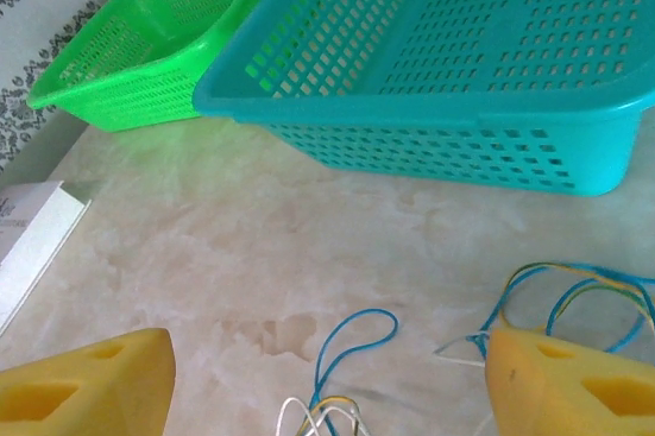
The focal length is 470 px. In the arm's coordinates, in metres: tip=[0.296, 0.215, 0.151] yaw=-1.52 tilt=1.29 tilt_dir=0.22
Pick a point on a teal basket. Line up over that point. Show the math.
Teal basket: pixel (487, 35)
Going straight down, the gripper lands: below the image
Gap right in the image ≈ 0.064 m
Gap up in the image ≈ 0.277 m
Image right, in the arm's axes = (cos(yaw), sin(yaw)) = (cos(-1.52), sin(-1.52)) = (0.051, -0.999)
Image up, in the arm's axes = (-sin(yaw), cos(yaw)) = (0.999, 0.051)
Move = gap right × image right + gap up × image up = 0.064 × (0.051, -0.999) + 0.277 × (0.999, 0.051) = (0.280, -0.050) m
New position = tip + move = (0.296, 0.215) + (0.280, -0.050) = (0.576, 0.165) m
Length of the move = √(0.280² + (-0.050)²) = 0.284 m
Already lined up (within 0.02 m)? 0.284 ≥ 0.02, so no
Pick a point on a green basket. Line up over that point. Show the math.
Green basket: pixel (128, 73)
Going straight down, the gripper lands: below the image
Gap right in the image ≈ -0.220 m
Gap up in the image ≈ 0.320 m
Image right, in the arm's axes = (cos(yaw), sin(yaw)) = (cos(-1.52), sin(-1.52)) = (0.051, -0.999)
Image up, in the arm's axes = (-sin(yaw), cos(yaw)) = (0.999, 0.051)
Move = gap right × image right + gap up × image up = -0.220 × (0.051, -0.999) + 0.320 × (0.999, 0.051) = (0.308, 0.236) m
New position = tip + move = (0.296, 0.215) + (0.308, 0.236) = (0.604, 0.451) m
Length of the move = √(0.308² + 0.236²) = 0.388 m
Already lined up (within 0.02 m)? 0.388 ≥ 0.02, so no
